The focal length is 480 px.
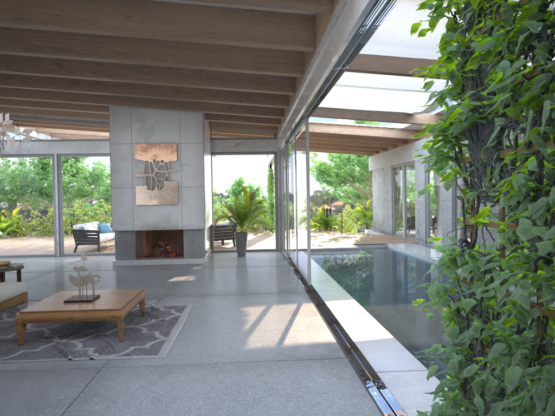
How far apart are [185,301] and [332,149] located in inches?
515

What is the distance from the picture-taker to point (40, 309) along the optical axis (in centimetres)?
491

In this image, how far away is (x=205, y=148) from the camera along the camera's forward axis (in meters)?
11.0

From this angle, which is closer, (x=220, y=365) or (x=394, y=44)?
(x=220, y=365)

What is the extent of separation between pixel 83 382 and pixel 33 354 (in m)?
1.01

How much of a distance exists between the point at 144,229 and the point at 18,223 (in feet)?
14.0

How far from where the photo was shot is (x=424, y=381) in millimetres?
3740

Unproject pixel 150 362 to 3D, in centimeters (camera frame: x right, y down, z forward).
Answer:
(-113, 138, 427)

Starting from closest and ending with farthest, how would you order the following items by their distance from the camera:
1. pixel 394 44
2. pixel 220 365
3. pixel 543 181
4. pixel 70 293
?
pixel 543 181, pixel 220 365, pixel 70 293, pixel 394 44

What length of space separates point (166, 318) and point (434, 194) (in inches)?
379

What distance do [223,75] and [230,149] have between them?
16.7 ft

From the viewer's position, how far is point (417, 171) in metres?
14.4

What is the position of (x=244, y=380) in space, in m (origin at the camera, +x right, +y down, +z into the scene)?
(-0.26, 1.37, 3.82)

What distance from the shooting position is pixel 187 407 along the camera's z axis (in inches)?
132

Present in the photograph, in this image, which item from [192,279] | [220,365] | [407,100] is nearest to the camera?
[220,365]

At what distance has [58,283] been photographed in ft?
27.9

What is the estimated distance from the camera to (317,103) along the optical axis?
6625 mm

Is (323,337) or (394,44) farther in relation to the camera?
(394,44)

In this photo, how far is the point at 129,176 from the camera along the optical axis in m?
10.6

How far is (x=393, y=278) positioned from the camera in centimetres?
877

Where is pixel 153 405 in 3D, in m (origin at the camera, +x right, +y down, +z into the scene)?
(-0.87, 1.39, 3.38)

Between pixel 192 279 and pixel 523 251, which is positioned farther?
pixel 192 279

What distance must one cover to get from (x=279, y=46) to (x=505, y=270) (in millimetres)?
4521
